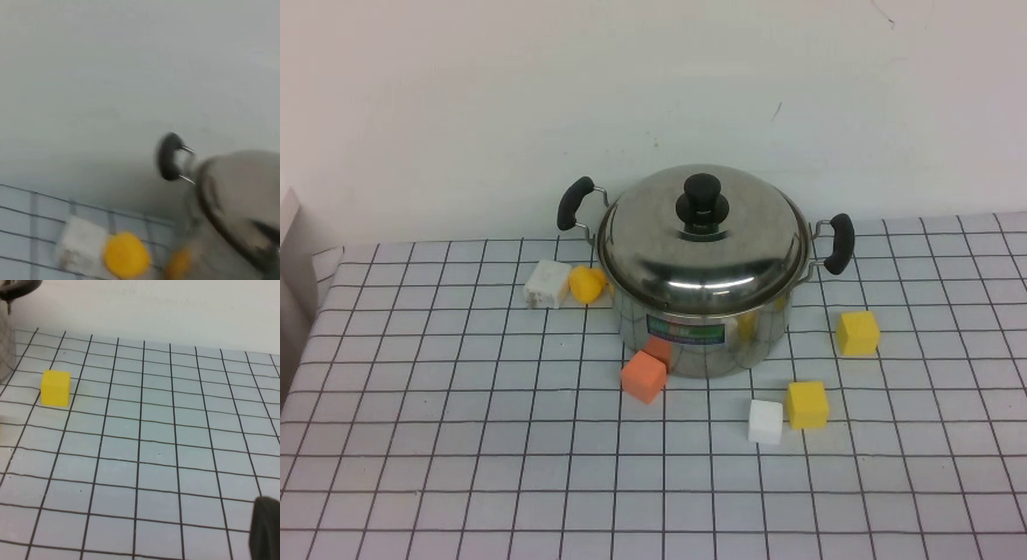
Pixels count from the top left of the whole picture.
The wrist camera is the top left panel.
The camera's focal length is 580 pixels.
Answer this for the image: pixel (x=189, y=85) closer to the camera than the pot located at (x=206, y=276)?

No

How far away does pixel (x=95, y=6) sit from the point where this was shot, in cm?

I'd say 64.9 centimetres.

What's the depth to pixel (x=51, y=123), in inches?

About 28.1 inches.

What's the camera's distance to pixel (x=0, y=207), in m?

That's 0.690 metres.

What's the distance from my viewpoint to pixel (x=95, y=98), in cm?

70.7 centimetres from the camera.

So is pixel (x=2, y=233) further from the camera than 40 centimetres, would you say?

Yes

